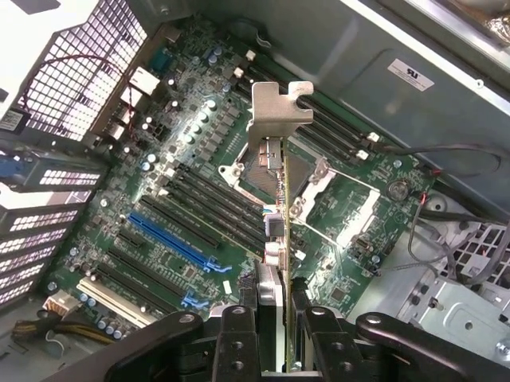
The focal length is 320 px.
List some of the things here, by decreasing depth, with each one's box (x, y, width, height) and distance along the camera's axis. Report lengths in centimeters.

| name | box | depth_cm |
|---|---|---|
| black cable | [417, 220, 24, 21] | 34.1 |
| black cable | [420, 209, 80, 15] | 33.5 |
| black cable | [446, 231, 31, 49] | 31.8 |
| black cable | [21, 53, 117, 88] | 26.8 |
| black cable | [465, 221, 45, 64] | 24.2 |

